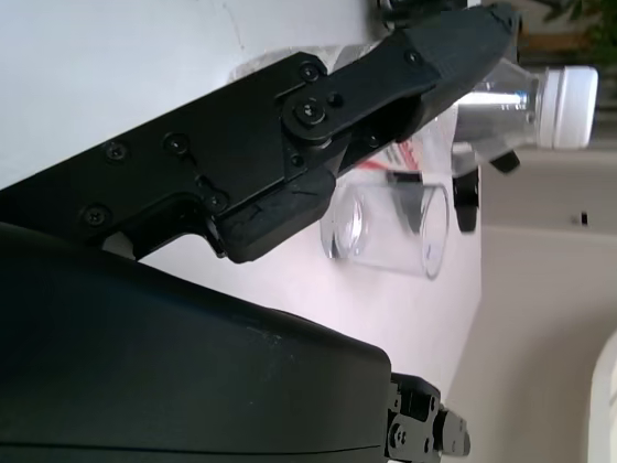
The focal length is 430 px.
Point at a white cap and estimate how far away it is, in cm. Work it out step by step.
Location: (569, 96)
Edge pixels: (541, 104), (594, 111)
Size in the image = sqrt((594 - 541)**2 + (111 - 104)**2) = 53 px
Physical size ~ 2.0 cm
Depth = focal length * physical size / size in the image = 430 * 2.0 / 53 = 16.2 cm
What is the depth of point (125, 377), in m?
0.051
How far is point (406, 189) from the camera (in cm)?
31.2
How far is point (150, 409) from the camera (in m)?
0.053
